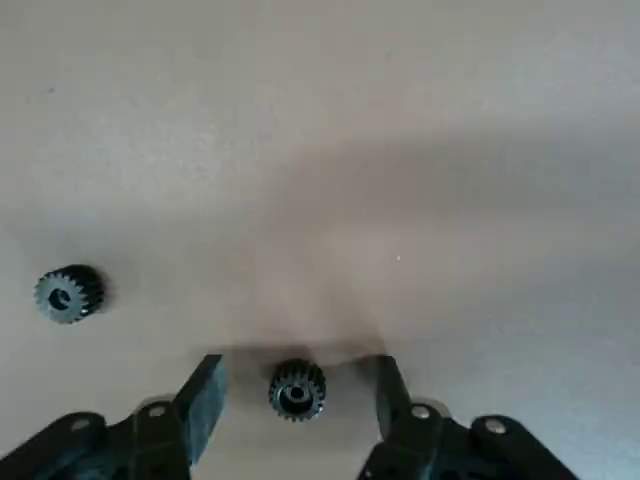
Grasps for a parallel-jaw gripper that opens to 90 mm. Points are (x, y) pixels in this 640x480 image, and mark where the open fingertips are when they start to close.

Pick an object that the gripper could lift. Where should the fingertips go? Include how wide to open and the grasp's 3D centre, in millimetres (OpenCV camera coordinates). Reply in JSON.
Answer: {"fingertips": [[246, 372], [353, 398]], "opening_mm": 44, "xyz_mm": [-9, 56, 154]}

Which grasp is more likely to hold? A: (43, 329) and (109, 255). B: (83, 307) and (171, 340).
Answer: A

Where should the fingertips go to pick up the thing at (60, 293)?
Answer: [[47, 242], [102, 339]]

